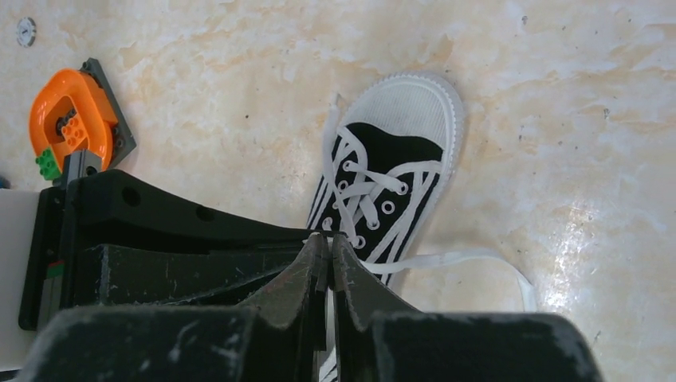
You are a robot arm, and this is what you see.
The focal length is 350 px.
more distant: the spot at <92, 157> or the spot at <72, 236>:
spot at <92, 157>
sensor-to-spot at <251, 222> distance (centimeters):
16.5
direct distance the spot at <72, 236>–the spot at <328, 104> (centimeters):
22.5
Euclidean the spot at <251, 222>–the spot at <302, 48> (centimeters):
20.5
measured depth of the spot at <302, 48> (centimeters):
31.0
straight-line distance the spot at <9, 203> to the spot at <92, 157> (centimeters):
3.2
